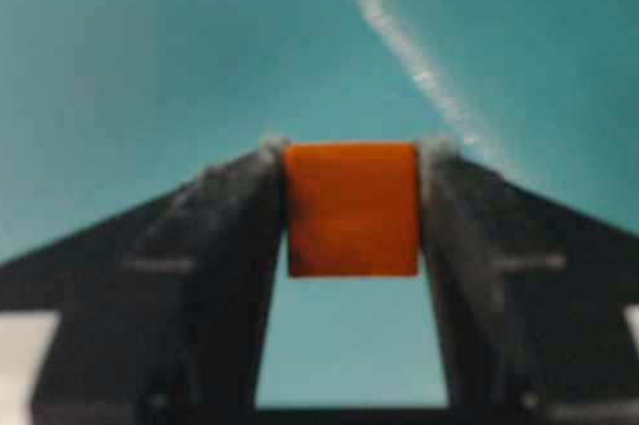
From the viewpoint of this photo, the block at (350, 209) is 15.0 centimetres away.
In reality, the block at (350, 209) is 2.3 centimetres wide.
